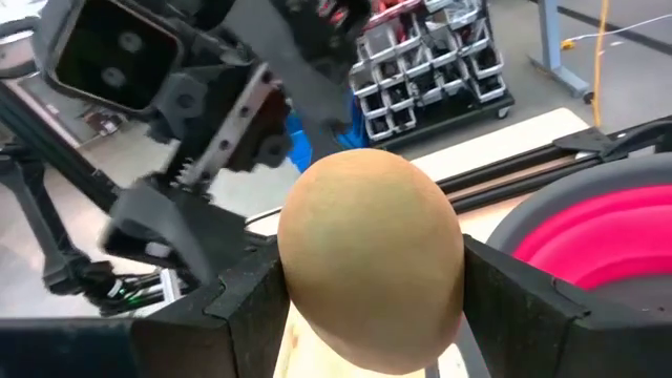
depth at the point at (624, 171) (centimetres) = 18.8
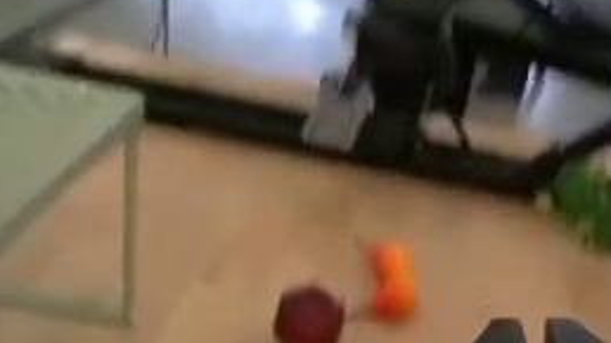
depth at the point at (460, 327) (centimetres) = 54.5
